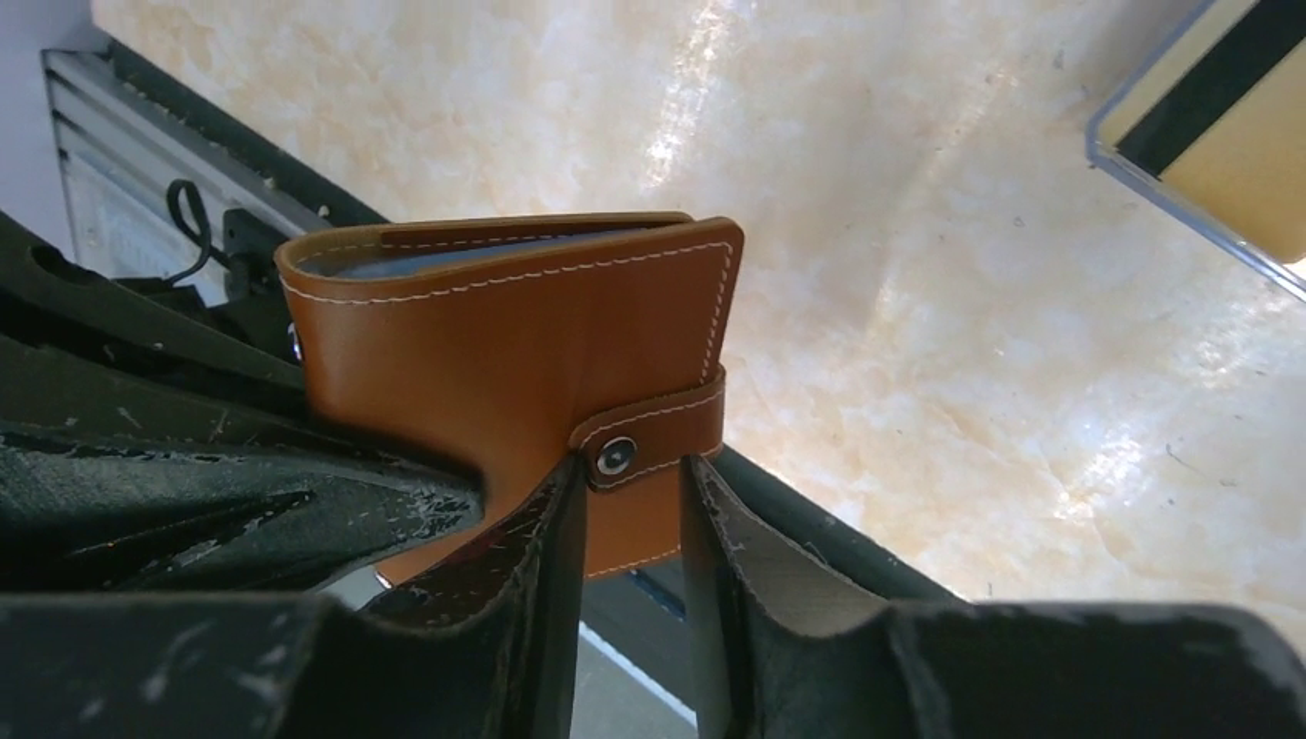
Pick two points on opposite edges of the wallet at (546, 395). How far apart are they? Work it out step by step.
Physical span: about 7.9 cm
Edges: (309, 405), (725, 389)
Span in pixels = sqrt((725 - 309)^2 + (405 - 389)^2) = 416 px
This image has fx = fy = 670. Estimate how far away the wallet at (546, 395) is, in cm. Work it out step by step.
Depth = focal length * physical span / span in pixels = 670 * 7.9 / 416 = 12.7 cm
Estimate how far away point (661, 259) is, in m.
0.115
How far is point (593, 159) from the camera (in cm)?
27.5
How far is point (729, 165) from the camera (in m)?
0.247
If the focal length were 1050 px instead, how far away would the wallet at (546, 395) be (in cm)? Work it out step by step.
Depth = focal length * physical span / span in pixels = 1050 * 7.9 / 416 = 19.9 cm
